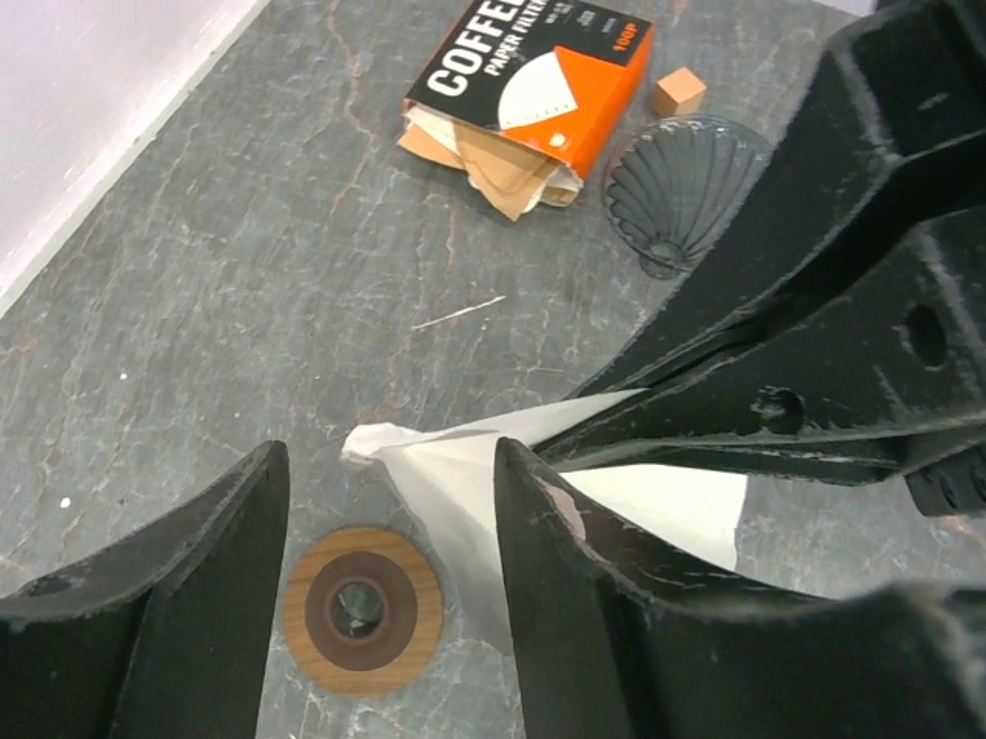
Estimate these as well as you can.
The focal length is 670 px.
how far is the brown wooden disc at pixel x=365, y=665 off the gripper centerline, left or right?
=> left 1.6 centimetres
how far do the fingers have to go forward to get to the brown wooden disc at pixel x=365, y=665
=> 3.5 centimetres
